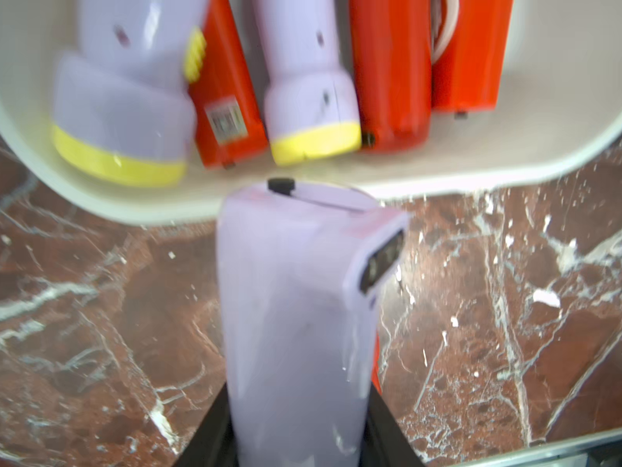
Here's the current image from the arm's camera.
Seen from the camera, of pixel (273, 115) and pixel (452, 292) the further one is pixel (452, 292).
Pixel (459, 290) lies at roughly 200 mm from the camera.
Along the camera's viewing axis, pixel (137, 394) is 192 mm out.
